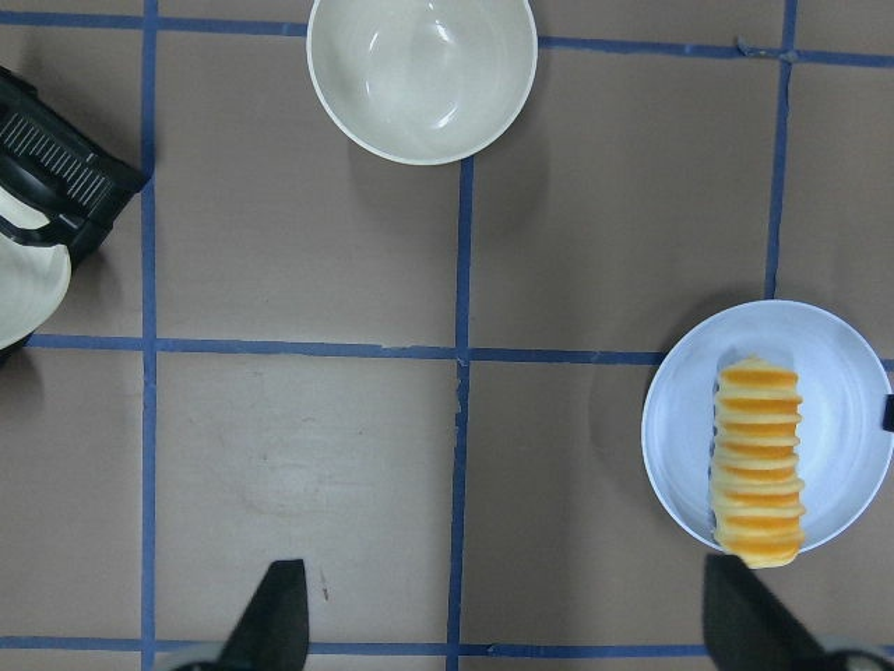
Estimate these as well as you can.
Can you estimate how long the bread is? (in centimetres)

15.4

